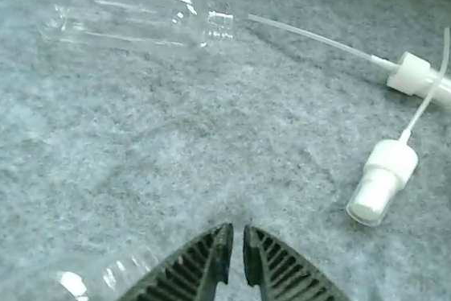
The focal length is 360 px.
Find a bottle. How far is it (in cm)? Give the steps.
Location: (107, 8)
Opposite edges: (37, 0), (231, 23)
Size in pixels = √((231 - 37)² + (23 - 0)²) = 195 px
Real size ≈ 13.4 cm
Distance = focal length × real size / size in pixels = 360 × 13.4 / 195 = 24.7 cm
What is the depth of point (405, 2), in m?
0.292
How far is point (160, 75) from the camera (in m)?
0.222
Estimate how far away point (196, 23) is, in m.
0.252
